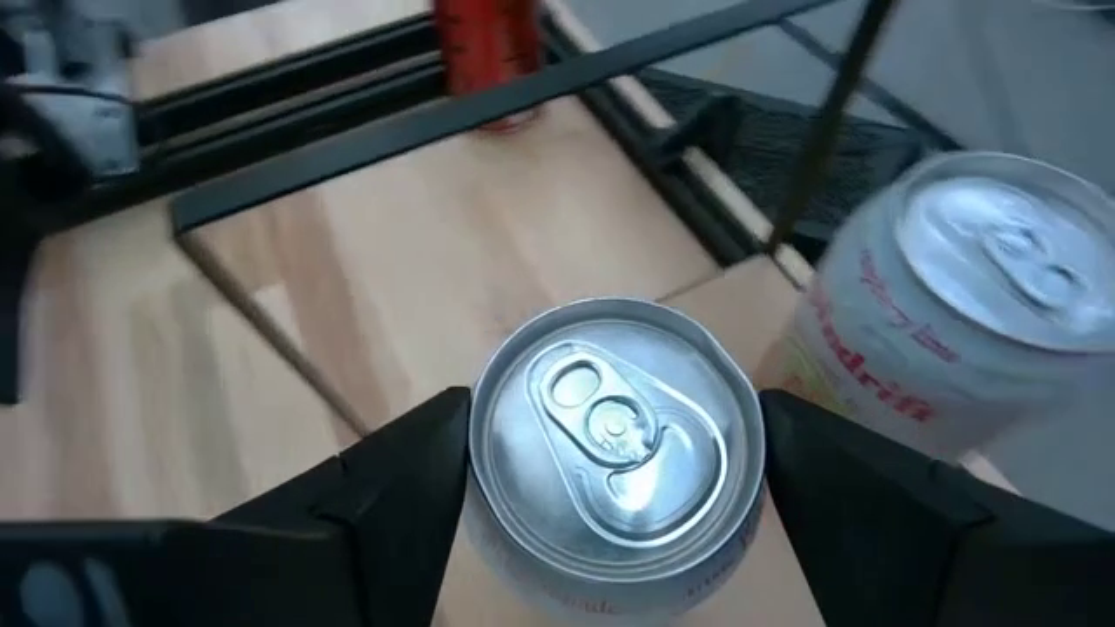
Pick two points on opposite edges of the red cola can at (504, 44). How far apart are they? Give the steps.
Real size ~ 6.2 cm
Opposite edges: (441, 48), (540, 43)
Size in the image = sqrt((540 - 441)**2 + (48 - 43)**2) = 99 px
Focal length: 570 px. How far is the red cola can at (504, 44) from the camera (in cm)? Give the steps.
Depth = focal length * real size / size in the image = 570 * 6.2 / 99 = 35.7 cm
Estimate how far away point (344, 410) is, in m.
0.266
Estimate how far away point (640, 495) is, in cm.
9.6
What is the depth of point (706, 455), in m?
0.099
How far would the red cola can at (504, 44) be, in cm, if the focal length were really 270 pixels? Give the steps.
Depth = focal length * real size / size in the image = 270 * 6.2 / 99 = 16.9 cm
